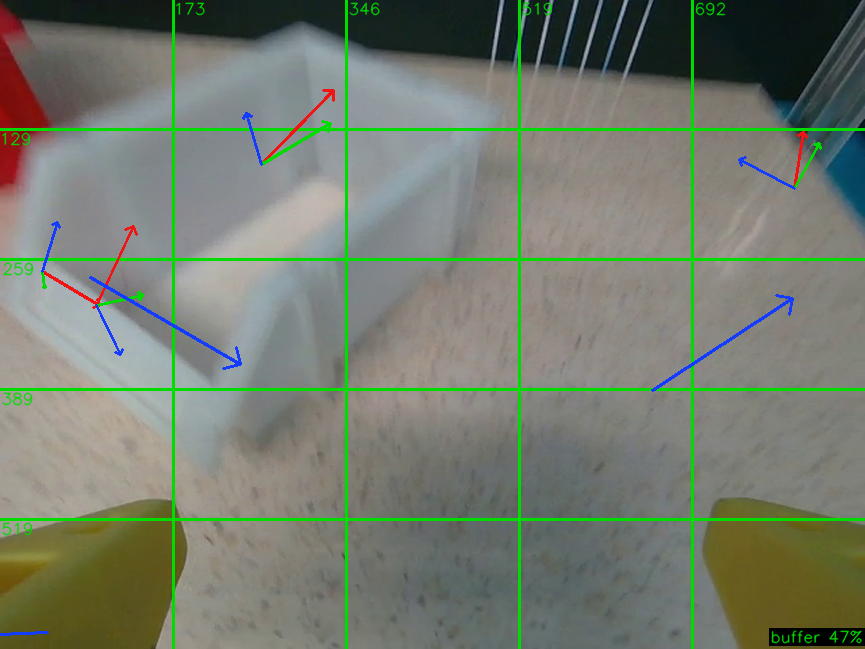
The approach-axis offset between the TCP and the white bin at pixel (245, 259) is 187 millimeters.
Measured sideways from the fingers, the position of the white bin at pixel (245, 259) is 98 millimeters left.
